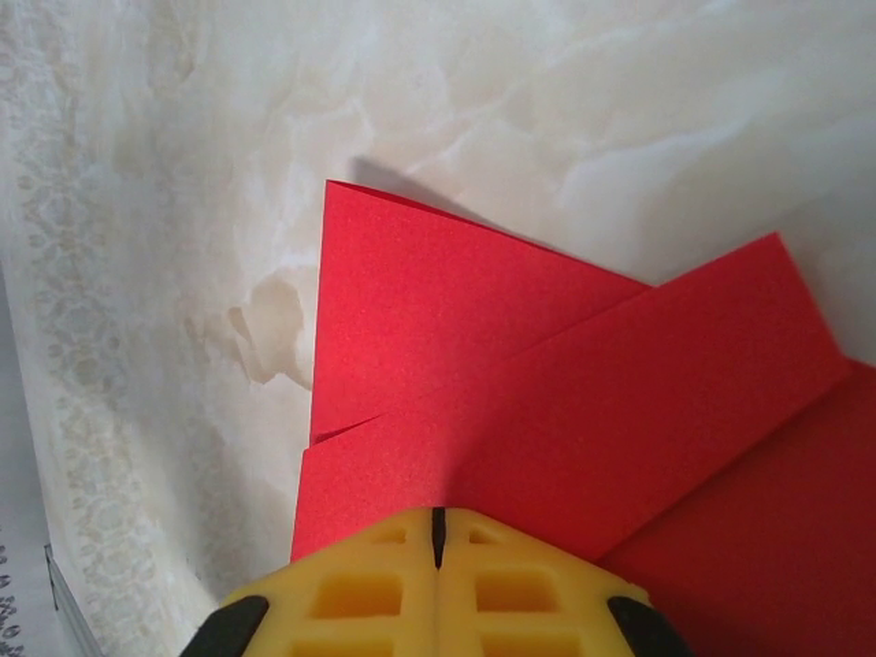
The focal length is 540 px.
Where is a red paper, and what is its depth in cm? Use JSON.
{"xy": [572, 441], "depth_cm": 7.0}
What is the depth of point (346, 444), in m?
0.108
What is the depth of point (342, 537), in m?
0.114
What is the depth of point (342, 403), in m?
0.108
